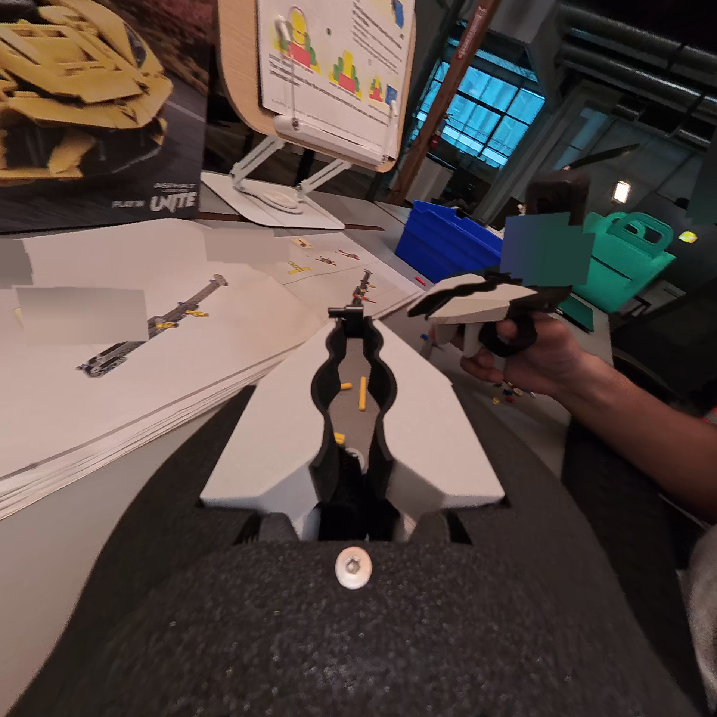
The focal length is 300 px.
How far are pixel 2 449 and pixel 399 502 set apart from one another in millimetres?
190

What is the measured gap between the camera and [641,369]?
34.08 inches

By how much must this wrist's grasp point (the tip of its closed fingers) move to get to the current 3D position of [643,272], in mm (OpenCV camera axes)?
(1048, -300, 952)

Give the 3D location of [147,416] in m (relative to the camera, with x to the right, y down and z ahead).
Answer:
(-0.125, 0.034, 0.178)

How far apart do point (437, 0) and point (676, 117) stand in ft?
13.47

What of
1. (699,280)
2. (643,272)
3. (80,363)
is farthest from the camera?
(699,280)

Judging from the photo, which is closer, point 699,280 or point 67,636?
point 67,636

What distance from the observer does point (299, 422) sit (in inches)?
3.24

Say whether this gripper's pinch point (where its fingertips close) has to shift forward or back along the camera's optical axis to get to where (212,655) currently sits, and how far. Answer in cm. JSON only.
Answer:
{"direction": "back", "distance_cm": 11.2}

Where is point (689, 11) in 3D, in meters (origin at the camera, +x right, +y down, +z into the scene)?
(3.571, -3.744, 3.241)

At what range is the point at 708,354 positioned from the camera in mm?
935

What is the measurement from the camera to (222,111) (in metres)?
2.03

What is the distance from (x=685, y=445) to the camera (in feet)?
0.99

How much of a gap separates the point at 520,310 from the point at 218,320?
24.3cm

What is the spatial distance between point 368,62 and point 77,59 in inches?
14.65

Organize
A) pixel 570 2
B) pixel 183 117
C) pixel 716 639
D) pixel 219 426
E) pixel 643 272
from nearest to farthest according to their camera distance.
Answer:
pixel 219 426
pixel 716 639
pixel 183 117
pixel 643 272
pixel 570 2

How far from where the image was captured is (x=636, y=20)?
141.99 inches

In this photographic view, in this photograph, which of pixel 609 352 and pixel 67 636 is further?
pixel 609 352

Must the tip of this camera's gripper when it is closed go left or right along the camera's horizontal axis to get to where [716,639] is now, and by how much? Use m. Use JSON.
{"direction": "right", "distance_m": 0.258}

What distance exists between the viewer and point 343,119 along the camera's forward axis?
1.403ft

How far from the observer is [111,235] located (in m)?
0.26

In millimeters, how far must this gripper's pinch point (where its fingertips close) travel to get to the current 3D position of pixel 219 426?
87

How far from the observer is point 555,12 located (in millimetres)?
3994

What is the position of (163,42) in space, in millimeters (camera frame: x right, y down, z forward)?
(-162, -263, 250)

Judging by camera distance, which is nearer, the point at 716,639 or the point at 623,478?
the point at 716,639

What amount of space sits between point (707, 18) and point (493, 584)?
6.07m

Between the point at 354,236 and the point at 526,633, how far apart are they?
0.61 metres
